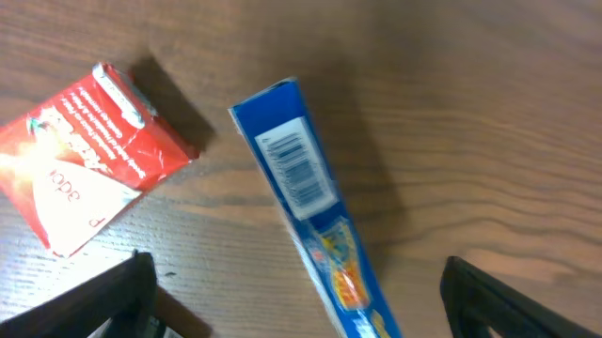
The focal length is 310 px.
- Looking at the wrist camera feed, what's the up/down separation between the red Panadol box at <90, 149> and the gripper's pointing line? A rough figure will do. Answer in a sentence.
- Offset is 14 mm up.
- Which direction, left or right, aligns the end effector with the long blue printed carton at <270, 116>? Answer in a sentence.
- It's left for the long blue printed carton at <270, 116>.
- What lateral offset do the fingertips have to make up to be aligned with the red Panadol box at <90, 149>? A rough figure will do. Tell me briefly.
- Close to 108 mm left.
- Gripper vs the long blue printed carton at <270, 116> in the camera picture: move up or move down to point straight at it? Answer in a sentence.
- Go up.
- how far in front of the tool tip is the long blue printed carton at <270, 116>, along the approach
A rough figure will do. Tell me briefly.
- 36 mm.
